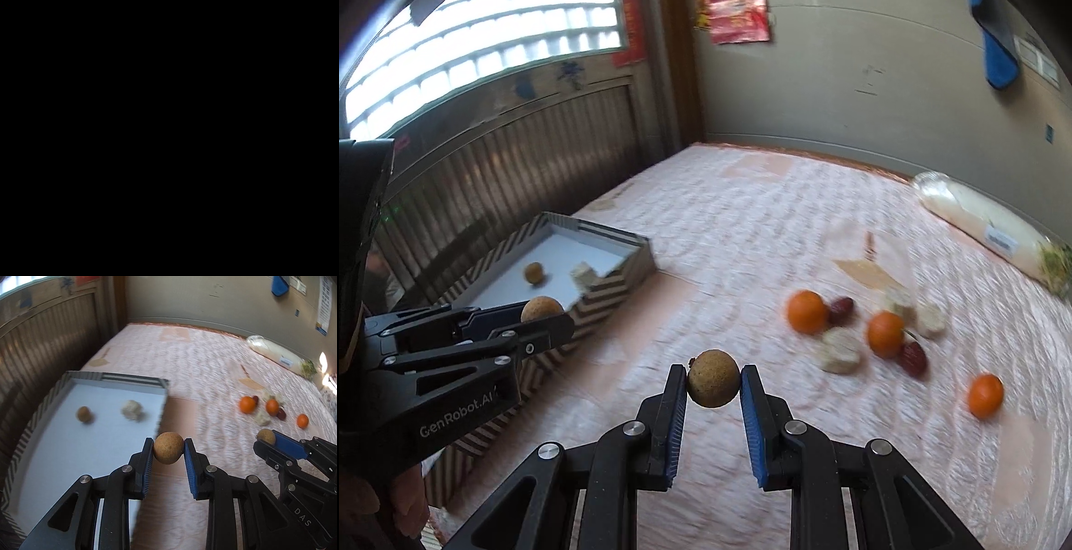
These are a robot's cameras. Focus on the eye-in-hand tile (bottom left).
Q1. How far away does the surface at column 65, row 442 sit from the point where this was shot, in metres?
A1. Around 0.176 metres.

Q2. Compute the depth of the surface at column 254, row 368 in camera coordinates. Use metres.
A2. 0.338 metres or so.

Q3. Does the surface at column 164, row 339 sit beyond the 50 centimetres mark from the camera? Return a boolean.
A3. False

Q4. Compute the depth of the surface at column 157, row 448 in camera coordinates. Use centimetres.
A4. Roughly 10.7 centimetres.

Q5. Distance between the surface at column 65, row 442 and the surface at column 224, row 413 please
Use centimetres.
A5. 27.2 centimetres

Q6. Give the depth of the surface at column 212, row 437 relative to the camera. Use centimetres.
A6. Around 20.1 centimetres.

